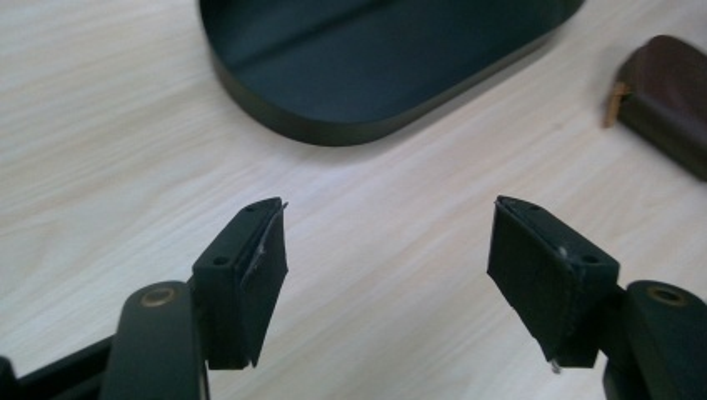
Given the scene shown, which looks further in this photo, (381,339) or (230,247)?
(381,339)

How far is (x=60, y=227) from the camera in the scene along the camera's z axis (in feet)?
0.565

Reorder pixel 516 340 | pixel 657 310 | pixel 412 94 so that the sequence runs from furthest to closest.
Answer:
pixel 412 94 > pixel 516 340 > pixel 657 310

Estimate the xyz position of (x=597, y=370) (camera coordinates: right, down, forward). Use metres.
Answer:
(0.141, 0.099, 0.205)

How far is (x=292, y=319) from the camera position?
181 millimetres

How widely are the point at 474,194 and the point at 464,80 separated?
70mm

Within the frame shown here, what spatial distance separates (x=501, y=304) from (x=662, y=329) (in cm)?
15.9

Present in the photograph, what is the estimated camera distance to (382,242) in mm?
203

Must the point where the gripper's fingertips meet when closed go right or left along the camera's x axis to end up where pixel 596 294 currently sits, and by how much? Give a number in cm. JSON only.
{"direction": "right", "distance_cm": 3.6}

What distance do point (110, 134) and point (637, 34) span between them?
0.404 metres

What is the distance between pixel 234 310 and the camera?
0.230ft

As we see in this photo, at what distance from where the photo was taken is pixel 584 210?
0.238m

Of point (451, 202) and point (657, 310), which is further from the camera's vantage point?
point (451, 202)

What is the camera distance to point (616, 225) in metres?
0.239

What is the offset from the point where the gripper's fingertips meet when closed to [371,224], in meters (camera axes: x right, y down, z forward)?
(0.000, 0.007, 0.092)

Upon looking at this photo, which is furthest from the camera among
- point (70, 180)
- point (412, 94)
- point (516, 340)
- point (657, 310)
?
point (412, 94)

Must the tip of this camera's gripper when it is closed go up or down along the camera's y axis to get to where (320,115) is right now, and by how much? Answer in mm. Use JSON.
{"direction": "up", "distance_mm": 57}

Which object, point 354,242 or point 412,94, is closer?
point 354,242

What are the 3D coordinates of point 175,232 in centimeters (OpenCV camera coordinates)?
(-8.9, 1.7, 18.2)

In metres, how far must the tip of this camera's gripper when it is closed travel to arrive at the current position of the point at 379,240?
0.092

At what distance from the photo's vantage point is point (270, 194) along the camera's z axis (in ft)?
0.649

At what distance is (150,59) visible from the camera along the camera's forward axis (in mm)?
208

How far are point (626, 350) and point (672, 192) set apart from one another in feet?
0.888

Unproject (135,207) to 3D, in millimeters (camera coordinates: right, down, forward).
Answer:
(-109, 4, 182)

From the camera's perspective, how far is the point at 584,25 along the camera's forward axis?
0.294 metres

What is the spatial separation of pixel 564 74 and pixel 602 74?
0.121ft

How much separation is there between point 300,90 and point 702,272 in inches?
11.56
